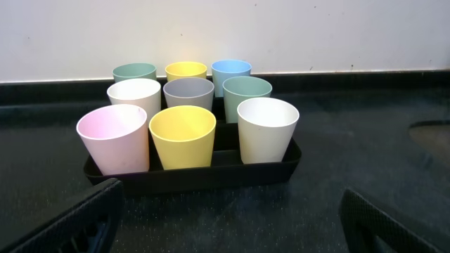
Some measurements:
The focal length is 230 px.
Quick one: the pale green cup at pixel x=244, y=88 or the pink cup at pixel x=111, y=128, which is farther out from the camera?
The pale green cup
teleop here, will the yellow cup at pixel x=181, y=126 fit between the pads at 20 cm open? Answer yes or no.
Yes
